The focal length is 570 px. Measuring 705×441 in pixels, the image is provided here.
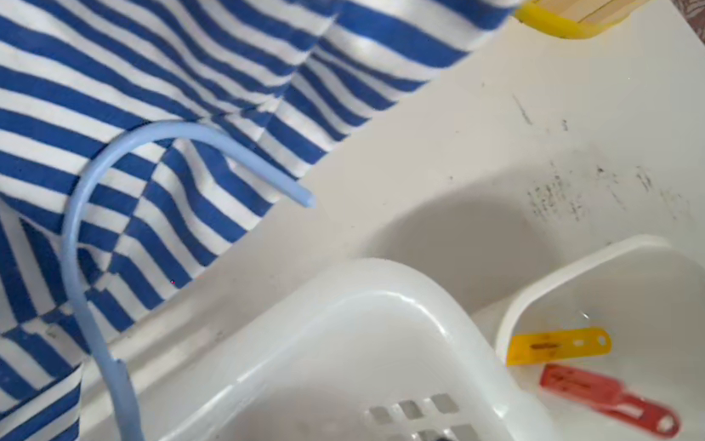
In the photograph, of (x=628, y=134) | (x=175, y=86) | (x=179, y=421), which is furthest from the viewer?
(x=628, y=134)

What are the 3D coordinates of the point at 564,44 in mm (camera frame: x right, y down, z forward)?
(142, -120, 462)

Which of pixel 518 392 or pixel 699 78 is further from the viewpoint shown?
pixel 699 78

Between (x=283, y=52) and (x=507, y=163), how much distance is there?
31.5 centimetres

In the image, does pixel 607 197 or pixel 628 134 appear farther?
pixel 628 134

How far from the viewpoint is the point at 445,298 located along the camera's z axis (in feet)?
0.652

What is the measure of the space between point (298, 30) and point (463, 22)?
0.087ft

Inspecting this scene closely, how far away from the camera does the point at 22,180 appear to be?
0.347 ft

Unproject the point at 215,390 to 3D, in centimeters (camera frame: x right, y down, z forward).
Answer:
(-3.6, 4.1, 15.1)

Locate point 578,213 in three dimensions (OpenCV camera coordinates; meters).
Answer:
(0.129, -0.008, 0.413)

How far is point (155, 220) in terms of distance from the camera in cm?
13.0

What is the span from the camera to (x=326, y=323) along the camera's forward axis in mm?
176

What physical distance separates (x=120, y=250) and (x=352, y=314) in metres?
0.076

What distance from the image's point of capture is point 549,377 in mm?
331

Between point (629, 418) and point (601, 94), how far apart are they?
0.705 ft

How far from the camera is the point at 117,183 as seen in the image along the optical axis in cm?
11.9

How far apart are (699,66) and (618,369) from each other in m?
0.273

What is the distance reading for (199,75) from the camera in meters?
0.102

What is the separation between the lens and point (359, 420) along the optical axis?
217 millimetres

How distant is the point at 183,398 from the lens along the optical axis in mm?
147

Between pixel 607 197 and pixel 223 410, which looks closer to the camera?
pixel 223 410

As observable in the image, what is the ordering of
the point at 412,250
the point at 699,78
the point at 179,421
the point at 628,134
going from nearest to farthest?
the point at 179,421
the point at 412,250
the point at 628,134
the point at 699,78

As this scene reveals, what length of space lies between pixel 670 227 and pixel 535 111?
0.370 feet
